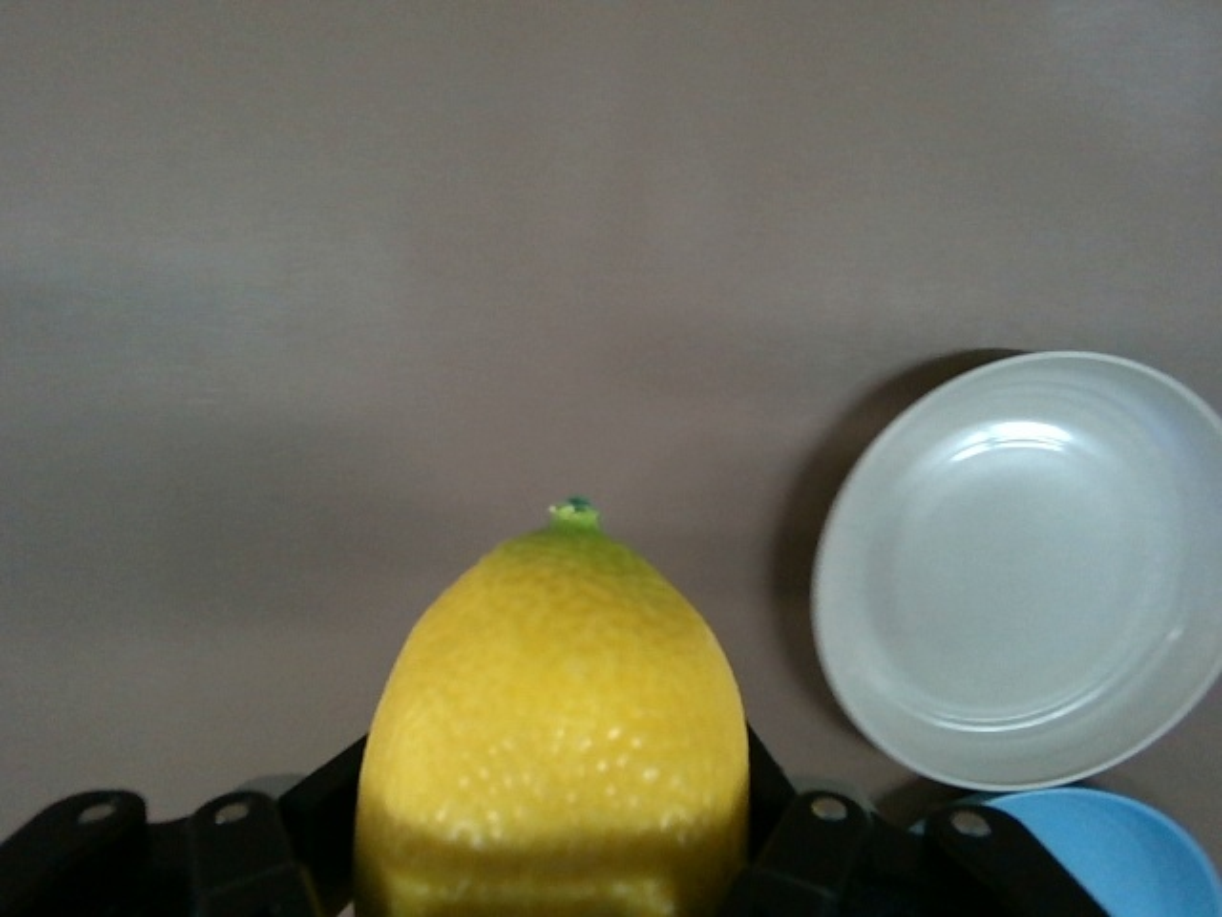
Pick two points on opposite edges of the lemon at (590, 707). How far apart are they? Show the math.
Physical size ≈ 5.6 cm
Edge pixels: (379, 707), (741, 707)
Size in the image = 741 - 379 = 362 px
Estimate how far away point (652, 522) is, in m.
0.323
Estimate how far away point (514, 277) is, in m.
0.300
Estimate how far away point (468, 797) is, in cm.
9.5
